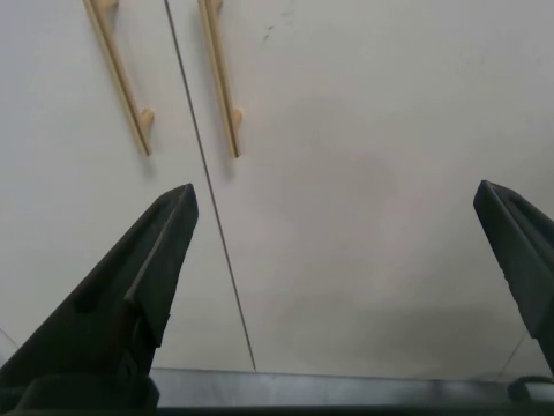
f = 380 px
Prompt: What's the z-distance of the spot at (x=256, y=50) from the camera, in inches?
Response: 11.6 in

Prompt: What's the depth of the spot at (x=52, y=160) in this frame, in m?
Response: 0.395 m

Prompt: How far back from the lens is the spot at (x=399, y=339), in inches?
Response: 21.5 in

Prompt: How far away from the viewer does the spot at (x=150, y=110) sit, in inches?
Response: 13.5 in

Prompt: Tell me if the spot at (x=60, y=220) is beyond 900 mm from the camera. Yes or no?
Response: No

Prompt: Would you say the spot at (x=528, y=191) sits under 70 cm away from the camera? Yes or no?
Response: Yes

